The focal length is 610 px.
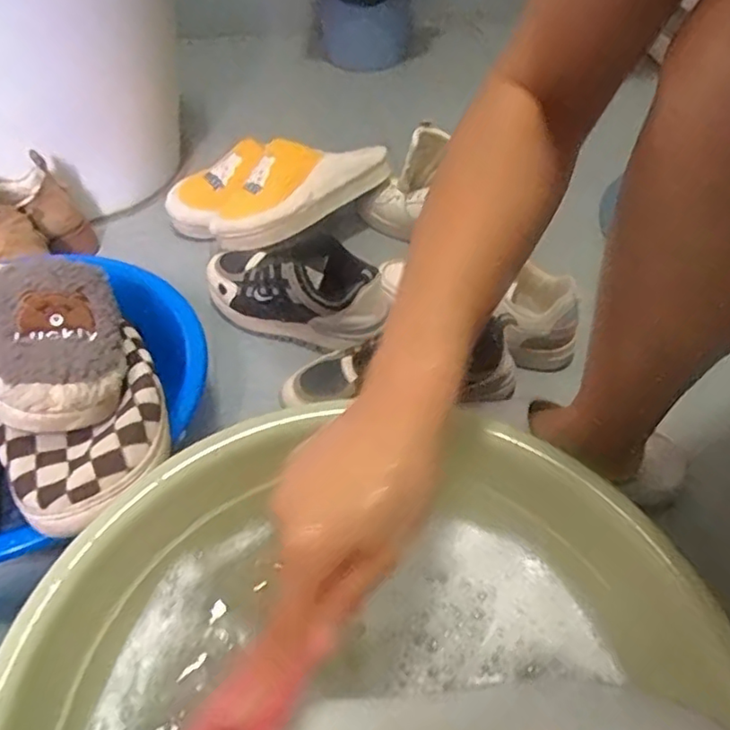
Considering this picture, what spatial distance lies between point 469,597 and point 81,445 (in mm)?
309

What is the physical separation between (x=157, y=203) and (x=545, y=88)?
0.66 meters

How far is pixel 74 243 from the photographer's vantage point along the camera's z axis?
2.564ft

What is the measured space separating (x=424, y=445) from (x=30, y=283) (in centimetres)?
37.4

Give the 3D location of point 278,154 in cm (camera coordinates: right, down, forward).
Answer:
(-10.7, -26.0, 76.1)

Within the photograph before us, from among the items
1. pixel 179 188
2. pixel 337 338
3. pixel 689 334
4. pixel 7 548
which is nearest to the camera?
pixel 689 334

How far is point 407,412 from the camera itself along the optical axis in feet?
0.96

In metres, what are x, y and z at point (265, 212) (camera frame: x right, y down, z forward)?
(-0.119, -0.183, 0.737)

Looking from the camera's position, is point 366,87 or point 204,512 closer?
point 204,512

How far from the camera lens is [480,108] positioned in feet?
1.15

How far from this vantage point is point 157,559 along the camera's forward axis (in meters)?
0.42

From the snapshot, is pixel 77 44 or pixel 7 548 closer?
pixel 7 548

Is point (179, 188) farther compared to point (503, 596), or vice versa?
point (179, 188)

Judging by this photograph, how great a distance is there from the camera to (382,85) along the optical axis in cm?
124.4

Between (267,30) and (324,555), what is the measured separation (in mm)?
1288

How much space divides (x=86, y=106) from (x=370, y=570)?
1.23 metres

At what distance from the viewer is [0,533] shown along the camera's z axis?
47.4 centimetres

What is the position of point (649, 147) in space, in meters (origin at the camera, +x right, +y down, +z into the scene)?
(0.150, -0.115, 0.324)

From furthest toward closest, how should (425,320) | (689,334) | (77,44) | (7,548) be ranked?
(77,44)
(7,548)
(689,334)
(425,320)

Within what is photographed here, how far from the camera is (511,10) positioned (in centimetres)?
128.7

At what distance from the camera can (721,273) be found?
1.171 feet

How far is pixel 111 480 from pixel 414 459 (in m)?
0.25

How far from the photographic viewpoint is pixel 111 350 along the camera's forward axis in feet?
1.61
